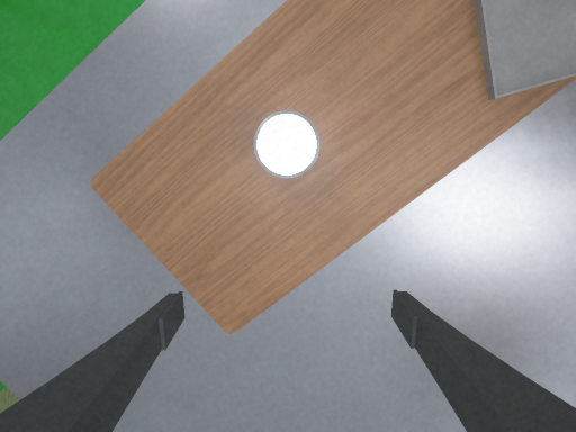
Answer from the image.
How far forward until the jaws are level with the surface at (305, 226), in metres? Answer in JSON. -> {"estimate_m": 0.354}
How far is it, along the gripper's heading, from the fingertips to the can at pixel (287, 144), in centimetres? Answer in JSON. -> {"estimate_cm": 24.7}
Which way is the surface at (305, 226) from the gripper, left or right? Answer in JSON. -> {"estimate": "right"}
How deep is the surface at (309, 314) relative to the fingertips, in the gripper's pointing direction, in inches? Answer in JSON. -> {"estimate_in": 13.8}
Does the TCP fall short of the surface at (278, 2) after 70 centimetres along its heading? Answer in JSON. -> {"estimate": false}
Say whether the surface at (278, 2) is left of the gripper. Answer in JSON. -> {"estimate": true}
